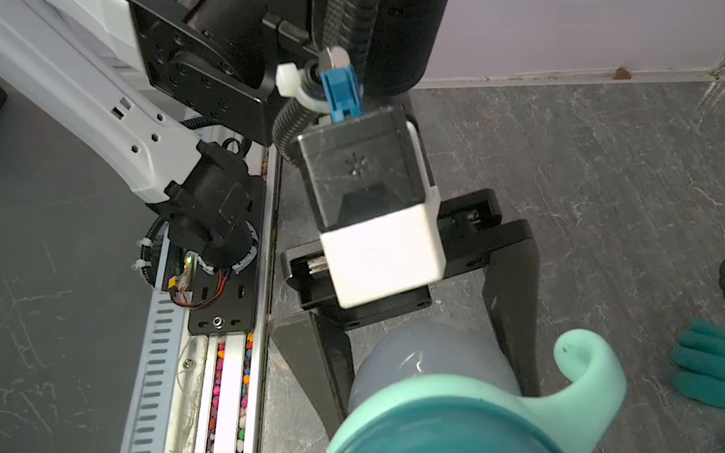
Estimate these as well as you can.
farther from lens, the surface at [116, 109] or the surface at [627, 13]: the surface at [627, 13]
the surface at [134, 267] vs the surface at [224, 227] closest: the surface at [224, 227]
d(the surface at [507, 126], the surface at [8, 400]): 0.660 m
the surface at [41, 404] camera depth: 0.480 m
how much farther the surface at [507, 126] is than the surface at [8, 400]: 0.140 m
